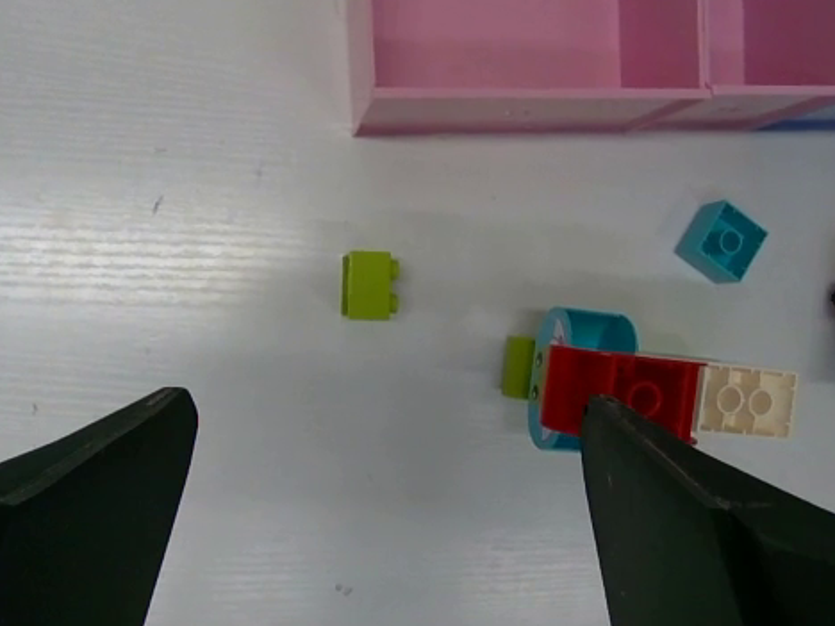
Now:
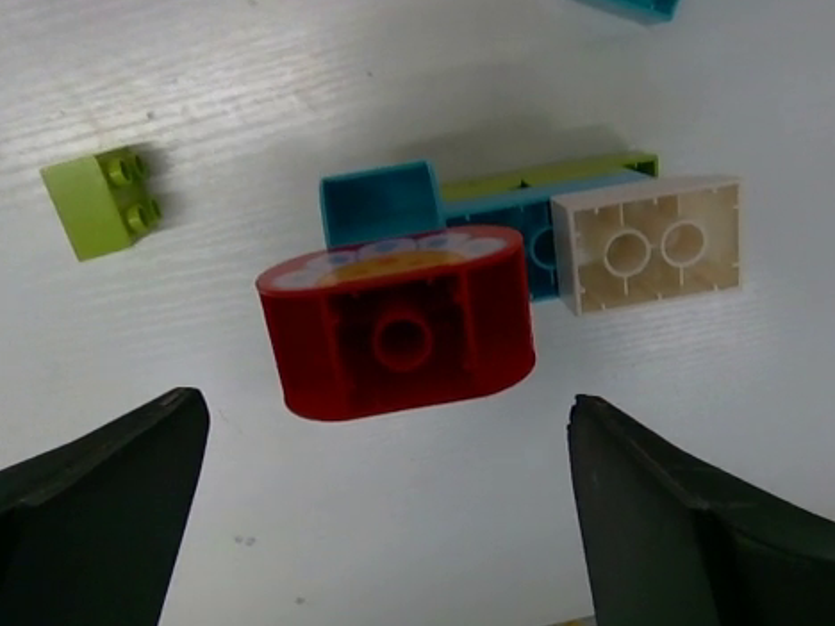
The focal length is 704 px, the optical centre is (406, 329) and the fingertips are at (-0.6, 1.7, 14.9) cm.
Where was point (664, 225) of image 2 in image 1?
[752, 388]
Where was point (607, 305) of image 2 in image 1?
[715, 429]
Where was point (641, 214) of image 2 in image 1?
[741, 378]
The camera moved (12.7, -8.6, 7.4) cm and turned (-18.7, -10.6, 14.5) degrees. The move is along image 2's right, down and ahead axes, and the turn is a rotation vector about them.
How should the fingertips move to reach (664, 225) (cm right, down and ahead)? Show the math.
Same point in image 1: (752, 388)
Lens distortion: small
Corrected for the turn = (752, 388) rotated by (18.7, 10.6, -14.5) degrees = (928, 24)
Shift in x = 928 − 664 = 264 px
Pixels from centre = 928 − 406 = 522 px
Depth = (focal length × move right − pixels from centre × move ahead) / shift = (704 × 12.7 − 522 × 7.4) / 264 = (8940.8 − 3862.8) / 264 = 5078 / 264 = 19.2 cm
Right of the camera = (x − centre x) × depth / focal length = (664 − 406) × 19.2 / 704 = 7.0 cm
Down from the camera = (y − centre y) × depth / focal length = (225 − 329) × 19.2 / 704 = -2.8 cm
Offset = (right, down, depth) − fingertips = (7.0, -2.8, 19.2) − (-0.6, 1.7, 14.9) = (7.6, -4.5, 4.3) cm
Between the fingers? no
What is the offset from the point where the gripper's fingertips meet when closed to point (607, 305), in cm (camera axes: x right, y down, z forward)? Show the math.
Same point in image 1: (715, 429)
Lens distortion: small
Corrected for the turn = (715, 429) rotated by (18.7, 10.6, -14.5) degrees = (884, 86)
Shift in x = 884 − 607 = 277 px
Pixels from centre = 884 − 406 = 478 px
Depth = (focal length × move right − pixels from centre × move ahead) / shift = (704 × 12.7 − 478 × 7.4) / 277 = (8940.8 − 3537.2) / 277 = 5403.6 / 277 = 19.5 cm
Right of the camera = (x − centre x) × depth / focal length = (607 − 406) × 19.5 / 704 = 5.6 cm
Down from the camera = (y − centre y) × depth / focal length = (305 − 329) × 19.5 / 704 = -0.7 cm
Offset = (right, down, depth) − fingertips = (5.6, -0.7, 19.5) − (-0.6, 1.7, 14.9) = (6.2, -2.4, 4.6) cm
Between the fingers? no
